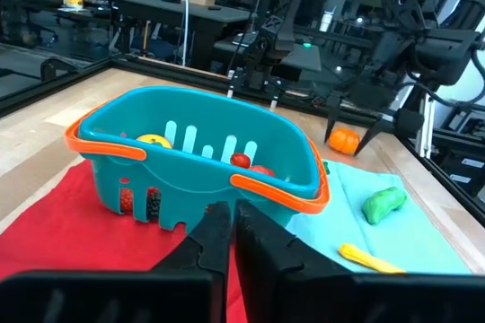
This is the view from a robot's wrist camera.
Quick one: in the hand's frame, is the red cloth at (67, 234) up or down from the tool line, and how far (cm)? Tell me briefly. Go 9.5 centimetres down.
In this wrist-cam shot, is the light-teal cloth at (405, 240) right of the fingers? Yep.
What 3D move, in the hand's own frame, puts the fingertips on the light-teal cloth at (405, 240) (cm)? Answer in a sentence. Shift 23.7 centimetres to the right, 15.1 centimetres down and 20.2 centimetres forward.
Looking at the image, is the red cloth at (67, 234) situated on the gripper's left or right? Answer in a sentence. Relative to the gripper, the red cloth at (67, 234) is on the left.
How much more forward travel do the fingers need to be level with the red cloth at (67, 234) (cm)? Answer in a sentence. The gripper's remaining advance to be level with the red cloth at (67, 234) is 13.0 centimetres.
